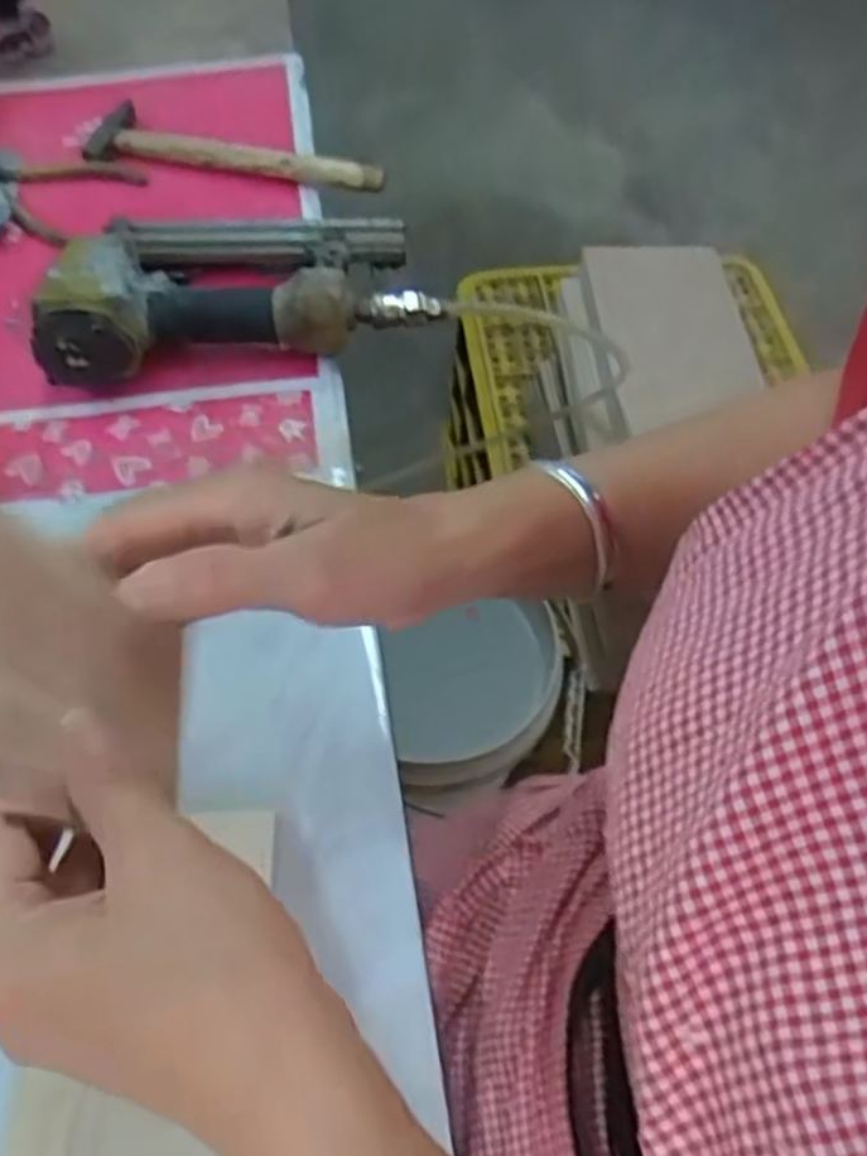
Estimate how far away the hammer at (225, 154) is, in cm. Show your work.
Edge pixels: (75, 137), (385, 174)
Real span across the view ≈ 24.6 cm
Span in pixels = sqrt((385 - 75)^2 + (174 - 137)^2) = 312 px
Focal length ≈ 900 px
Distance = focal length * real span / span in pixels = 900 * 24.6 / 312 = 71.0 cm
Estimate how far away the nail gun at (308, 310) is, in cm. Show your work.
Edge pixels: (33, 359), (436, 297)
Real span across the view ≈ 27.2 cm
Span in pixels = sqrt((436 - 33)^2 + (359 - 297)^2) = 408 px
Distance = focal length * real span / span in pixels = 900 * 27.2 / 408 = 60.0 cm
